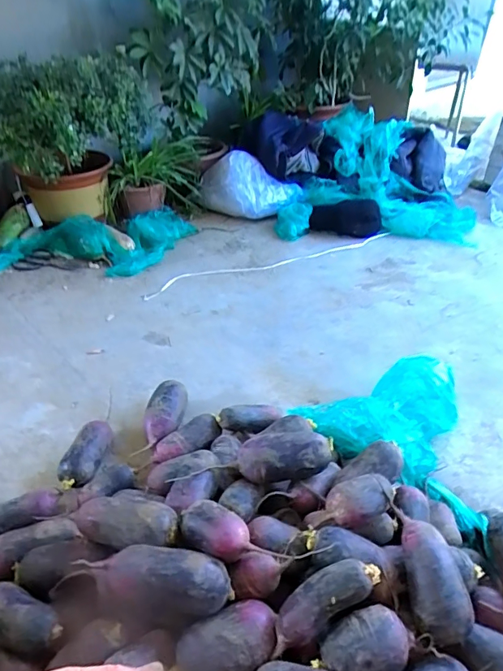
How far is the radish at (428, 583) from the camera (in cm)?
57.0
